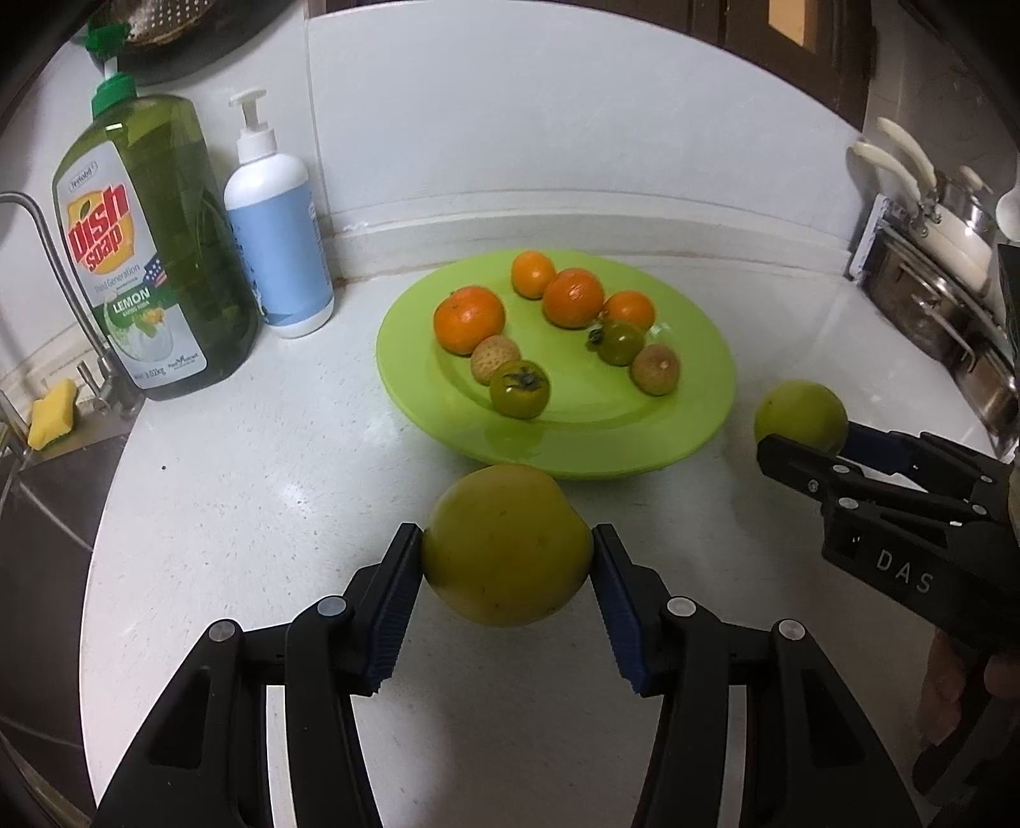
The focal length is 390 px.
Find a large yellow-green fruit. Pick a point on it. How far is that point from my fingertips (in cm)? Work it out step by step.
Where the fingertips would meet: at (504, 534), depth ≈ 13.1 cm
Large yellow-green fruit: at (504, 574), depth ≈ 9.4 cm
Ahead = object depth − fingertip depth = 9.4 − 13.1 = -3.7 cm
Right of the fingertips ≈ 0.0 cm
Down from the fingertips ≈ 0.1 cm
Straight-line distance = √(ahead² + right² + down²) = √((-3.7)² + 0.0² + 0.1²) = 3.7 cm
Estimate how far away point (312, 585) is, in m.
0.144
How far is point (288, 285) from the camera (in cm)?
22.2
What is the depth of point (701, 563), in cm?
15.2
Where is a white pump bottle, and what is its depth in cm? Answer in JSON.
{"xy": [278, 223], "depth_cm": 18.7}
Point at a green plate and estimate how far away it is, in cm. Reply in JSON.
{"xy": [408, 383], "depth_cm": 19.8}
